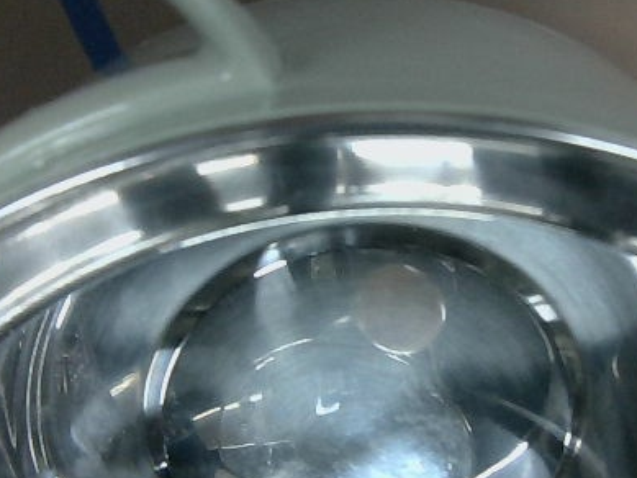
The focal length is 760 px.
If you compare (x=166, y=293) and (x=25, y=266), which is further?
(x=166, y=293)

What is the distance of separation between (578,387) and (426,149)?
0.462ft

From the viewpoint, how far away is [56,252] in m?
0.12

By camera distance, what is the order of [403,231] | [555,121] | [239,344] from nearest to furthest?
[555,121], [403,231], [239,344]

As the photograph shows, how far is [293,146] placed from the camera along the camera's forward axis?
0.12 metres

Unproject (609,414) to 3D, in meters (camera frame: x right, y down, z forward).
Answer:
(0.090, 0.054, 0.224)

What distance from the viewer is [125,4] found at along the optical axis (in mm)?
227

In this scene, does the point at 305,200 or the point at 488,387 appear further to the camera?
the point at 488,387

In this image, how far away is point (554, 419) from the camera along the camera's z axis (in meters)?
0.23

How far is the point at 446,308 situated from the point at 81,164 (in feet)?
0.42

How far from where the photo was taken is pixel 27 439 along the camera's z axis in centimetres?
20.4

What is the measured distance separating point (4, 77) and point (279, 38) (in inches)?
4.94

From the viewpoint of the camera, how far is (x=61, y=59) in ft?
0.77

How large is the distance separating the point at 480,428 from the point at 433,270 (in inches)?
2.27

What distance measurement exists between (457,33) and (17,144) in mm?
83

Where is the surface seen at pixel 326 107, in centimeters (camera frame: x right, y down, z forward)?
(0.1, -2.0, 11.7)

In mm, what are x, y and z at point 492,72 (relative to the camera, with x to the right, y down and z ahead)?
(30, -29, 132)

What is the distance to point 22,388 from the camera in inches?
7.86

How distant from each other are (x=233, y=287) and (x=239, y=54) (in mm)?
110

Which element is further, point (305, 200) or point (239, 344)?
point (239, 344)

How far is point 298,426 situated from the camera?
0.23 m

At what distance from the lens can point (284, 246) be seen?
8.51 inches

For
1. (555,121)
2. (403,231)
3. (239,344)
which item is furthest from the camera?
(239,344)
